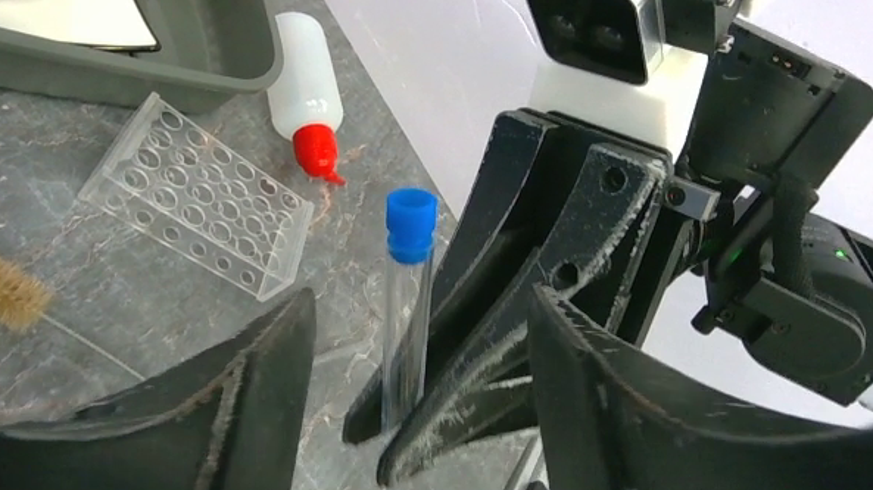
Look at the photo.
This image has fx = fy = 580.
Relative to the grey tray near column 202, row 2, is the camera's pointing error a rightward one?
yes
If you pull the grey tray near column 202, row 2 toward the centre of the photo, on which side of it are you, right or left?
right
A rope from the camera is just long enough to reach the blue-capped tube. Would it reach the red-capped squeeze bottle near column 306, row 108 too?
no
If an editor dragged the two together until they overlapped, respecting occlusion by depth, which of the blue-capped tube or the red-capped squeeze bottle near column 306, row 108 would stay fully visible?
the blue-capped tube
